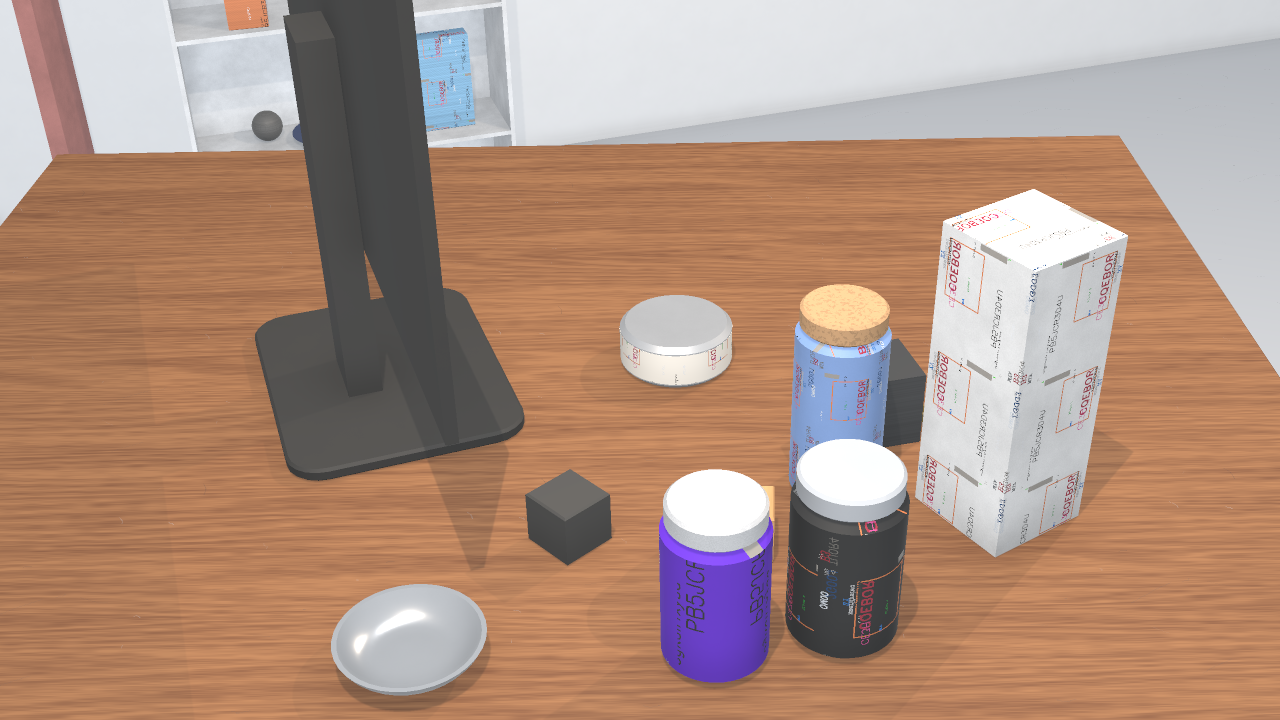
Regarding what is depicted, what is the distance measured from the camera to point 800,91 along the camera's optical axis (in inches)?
136.35

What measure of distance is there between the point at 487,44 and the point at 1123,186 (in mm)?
1726

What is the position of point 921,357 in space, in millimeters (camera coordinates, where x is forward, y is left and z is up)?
(1124, -215, 2)

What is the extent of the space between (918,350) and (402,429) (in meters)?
0.40

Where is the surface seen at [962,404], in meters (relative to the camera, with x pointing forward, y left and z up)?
(0.905, -0.198, -0.027)

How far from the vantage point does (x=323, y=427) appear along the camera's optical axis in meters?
1.04

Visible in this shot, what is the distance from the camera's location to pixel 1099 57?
3.68 meters

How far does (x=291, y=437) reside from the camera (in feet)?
3.39

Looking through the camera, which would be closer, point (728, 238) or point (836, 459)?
point (836, 459)

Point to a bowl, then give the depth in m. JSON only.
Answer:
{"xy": [409, 639], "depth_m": 0.869}

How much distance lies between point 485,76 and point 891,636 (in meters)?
2.22

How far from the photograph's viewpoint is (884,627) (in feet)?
2.77

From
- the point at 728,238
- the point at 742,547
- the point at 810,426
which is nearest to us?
the point at 742,547

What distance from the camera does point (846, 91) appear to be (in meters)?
3.50

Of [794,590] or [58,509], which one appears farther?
[58,509]

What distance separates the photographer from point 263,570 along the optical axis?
930 mm

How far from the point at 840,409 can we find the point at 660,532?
0.17 m

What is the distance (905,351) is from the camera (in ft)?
3.37
